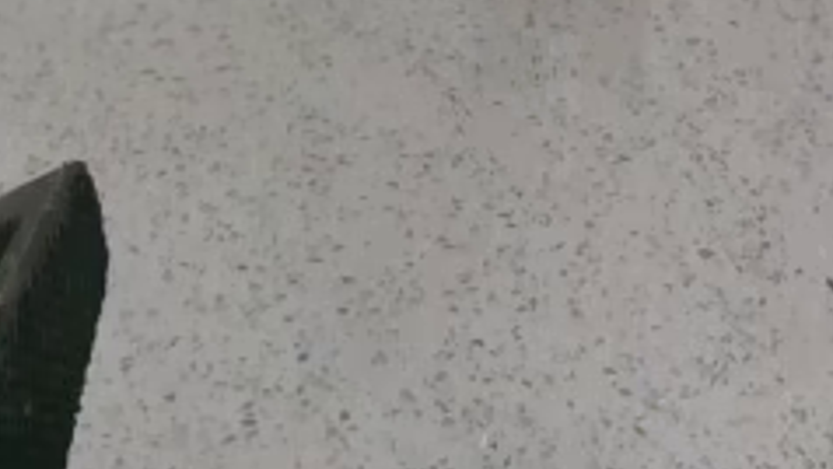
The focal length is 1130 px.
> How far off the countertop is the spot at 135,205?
Approx. 0.0 cm.
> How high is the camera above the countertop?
Approx. 25.2 cm.
